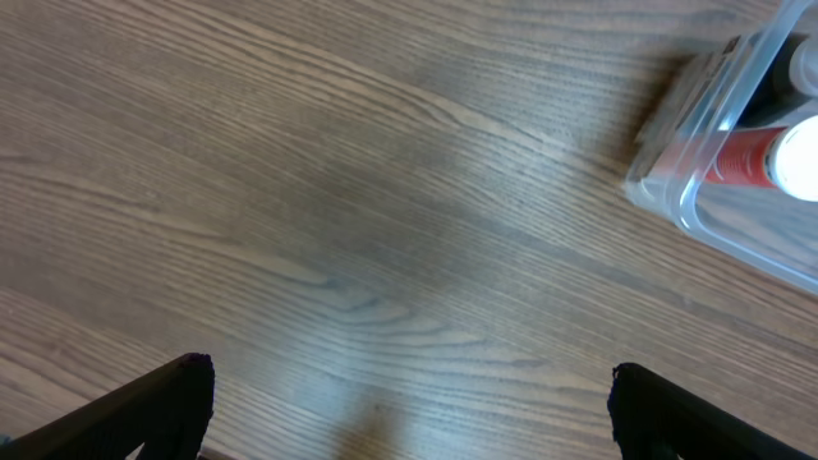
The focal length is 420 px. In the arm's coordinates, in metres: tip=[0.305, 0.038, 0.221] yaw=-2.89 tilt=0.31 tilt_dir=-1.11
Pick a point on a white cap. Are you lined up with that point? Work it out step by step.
White cap: pixel (794, 151)
Going straight down, the gripper lands at: (428, 229)
Error right in the picture ≈ 0.148 m
Error up in the picture ≈ 0.056 m
Picture right, in the arm's axes = (cos(yaw), sin(yaw)) = (cos(-2.89), sin(-2.89)) = (-0.969, -0.249)
Picture up, in the arm's axes = (-sin(yaw), cos(yaw)) = (0.249, -0.969)
Move = error right × picture right + error up × picture up = 0.148 × (-0.969, -0.249) + 0.056 × (0.249, -0.969) = (-0.129, -0.091) m
New position = tip + move = (0.305, 0.038) + (-0.129, -0.091) = (0.176, -0.053) m
Length of the move = √((-0.129)² + (-0.091)²) = 0.158 m
Lined up (within 0.02 m)? 0.158 ≥ 0.02, so no
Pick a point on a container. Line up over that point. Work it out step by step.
Container: pixel (754, 219)
Going straight down, the gripper lands at: (428, 229)
Error right in the picture ≈ 0.240 m
Error up in the picture ≈ 0.013 m
Picture right, in the arm's axes = (cos(yaw), sin(yaw)) = (cos(-2.89), sin(-2.89)) = (-0.969, -0.249)
Picture up, in the arm's axes = (-sin(yaw), cos(yaw)) = (0.249, -0.969)
Move = error right × picture right + error up × picture up = 0.240 × (-0.969, -0.249) + 0.013 × (0.249, -0.969) = (-0.229, -0.072) m
New position = tip + move = (0.305, 0.038) + (-0.229, -0.072) = (0.076, -0.034) m
Length of the move = √((-0.229)² + (-0.072)²) = 0.240 m
Lined up to begin with (within 0.02 m)? 0.240 ≥ 0.02, so no
